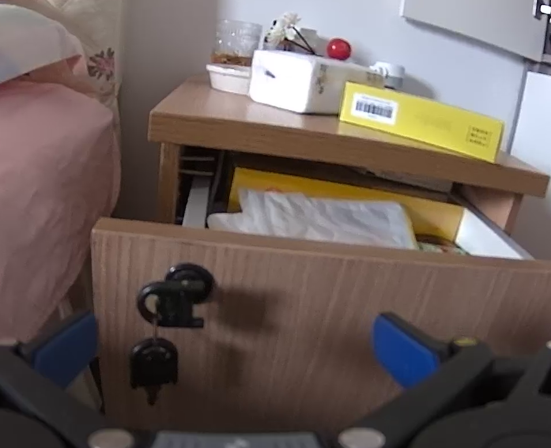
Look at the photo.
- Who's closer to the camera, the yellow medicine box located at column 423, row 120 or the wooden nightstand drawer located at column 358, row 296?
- Weighing the yellow medicine box located at column 423, row 120 against the wooden nightstand drawer located at column 358, row 296 for camera distance, the nearer is the wooden nightstand drawer.
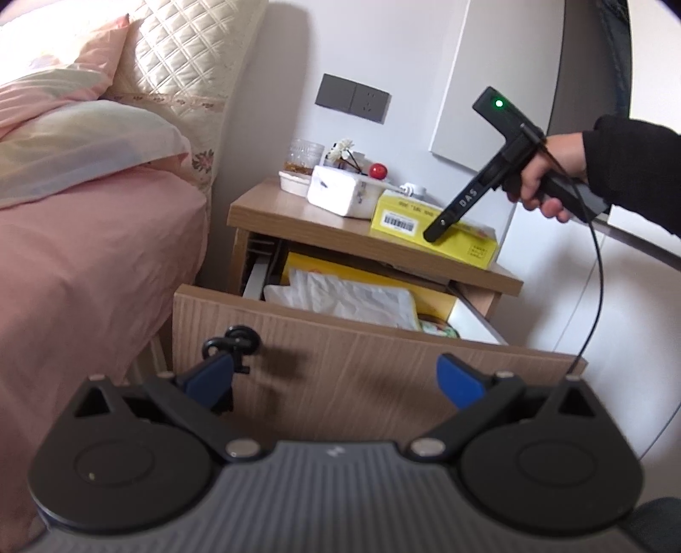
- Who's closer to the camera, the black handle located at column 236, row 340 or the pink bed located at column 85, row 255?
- Weighing the black handle located at column 236, row 340 against the pink bed located at column 85, row 255 for camera distance, the nearer is the black handle.
